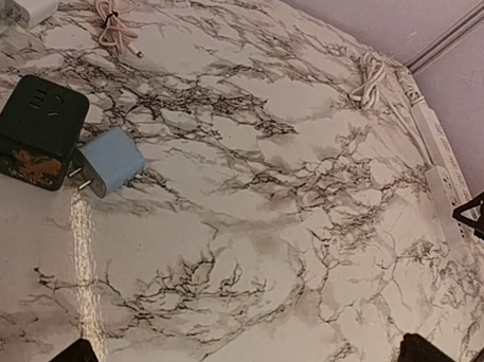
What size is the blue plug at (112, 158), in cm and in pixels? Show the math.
True size ≈ 4.8 cm
Endpoints: (83, 178), (134, 144)
Size in pixels = √((134 − 83)² + (178 − 144)²) = 61 px
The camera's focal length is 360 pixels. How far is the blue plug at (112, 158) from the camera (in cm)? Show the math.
Distance = focal length × true size / size in pixels = 360 × 4.8 / 61 = 28.3 cm
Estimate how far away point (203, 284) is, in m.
0.284
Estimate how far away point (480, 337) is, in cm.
50.6
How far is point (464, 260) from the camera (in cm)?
58.1
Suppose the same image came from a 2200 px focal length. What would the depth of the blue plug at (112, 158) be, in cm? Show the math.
Distance = focal length × true size / size in pixels = 2200 × 4.8 / 61 = 173.1 cm
